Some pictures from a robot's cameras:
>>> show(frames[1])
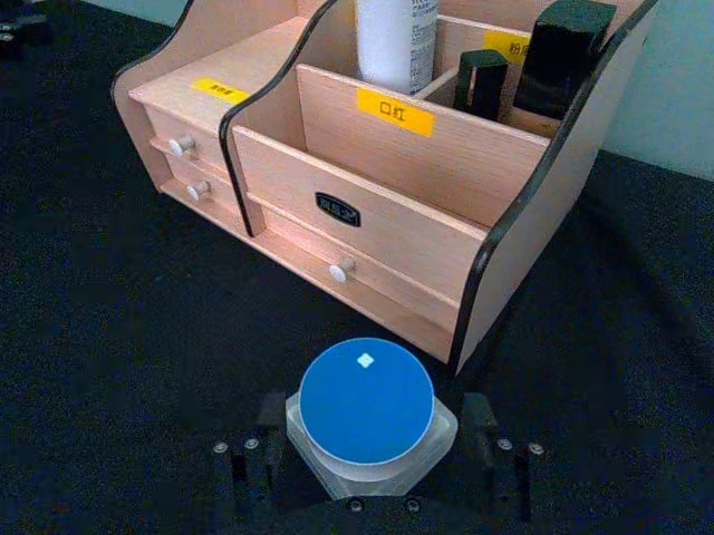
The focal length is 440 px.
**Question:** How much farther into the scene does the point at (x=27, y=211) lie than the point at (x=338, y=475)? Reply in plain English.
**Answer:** About 20.3 cm further away.

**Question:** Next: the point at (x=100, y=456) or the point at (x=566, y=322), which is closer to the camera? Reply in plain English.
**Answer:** The point at (x=100, y=456).

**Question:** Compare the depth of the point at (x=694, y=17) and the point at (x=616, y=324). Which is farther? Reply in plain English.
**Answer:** It would be the point at (x=694, y=17).

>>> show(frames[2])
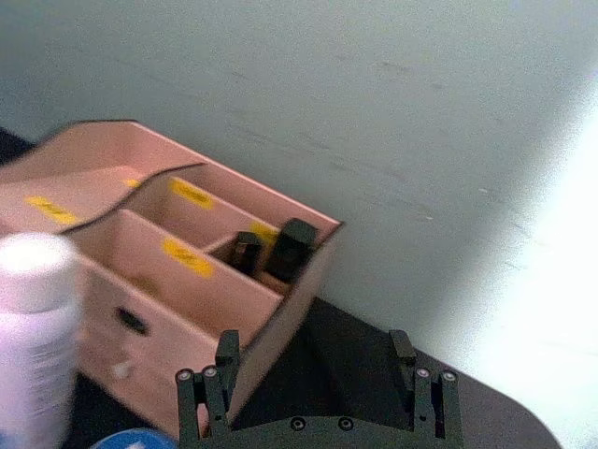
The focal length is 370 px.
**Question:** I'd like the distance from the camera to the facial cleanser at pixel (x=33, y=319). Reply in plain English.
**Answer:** It's 17.3 cm away.

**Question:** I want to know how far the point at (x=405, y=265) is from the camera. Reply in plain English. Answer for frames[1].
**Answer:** Estimated at 22.3 cm.

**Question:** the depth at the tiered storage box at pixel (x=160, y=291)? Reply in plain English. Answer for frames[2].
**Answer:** It's 31.8 cm away.

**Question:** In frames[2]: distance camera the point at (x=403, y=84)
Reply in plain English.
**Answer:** The camera is 38.7 cm from the point at (x=403, y=84).

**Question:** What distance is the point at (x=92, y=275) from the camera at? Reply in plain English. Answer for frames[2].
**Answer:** Roughly 26.1 cm.

